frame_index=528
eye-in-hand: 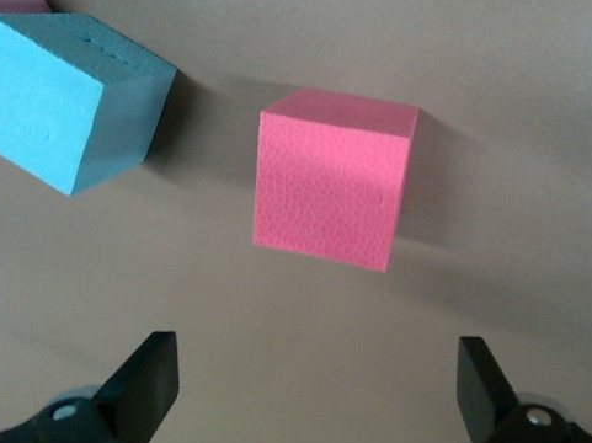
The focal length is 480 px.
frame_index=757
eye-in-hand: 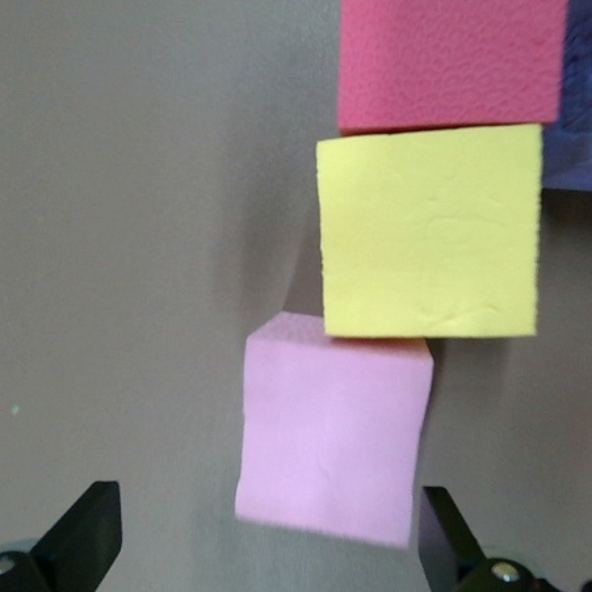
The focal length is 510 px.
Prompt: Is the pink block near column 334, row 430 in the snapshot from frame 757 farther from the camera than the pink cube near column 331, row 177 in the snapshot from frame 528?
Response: No.

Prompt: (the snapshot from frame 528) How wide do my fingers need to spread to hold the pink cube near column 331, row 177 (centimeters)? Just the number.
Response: 6.1

